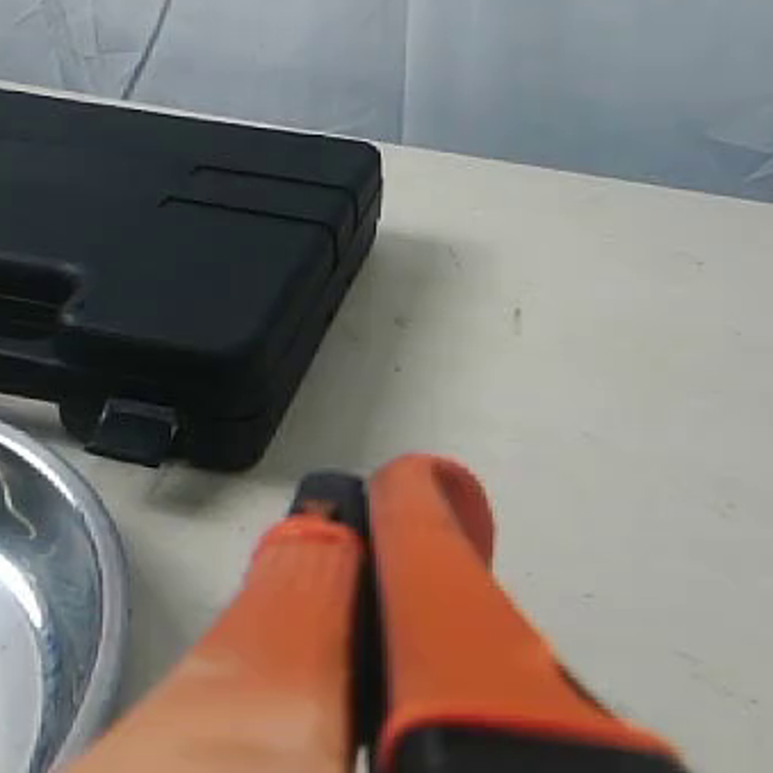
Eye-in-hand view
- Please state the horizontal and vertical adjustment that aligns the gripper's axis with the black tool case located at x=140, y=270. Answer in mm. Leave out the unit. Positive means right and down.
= -90, 93
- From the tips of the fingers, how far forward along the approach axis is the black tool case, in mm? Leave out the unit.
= 320
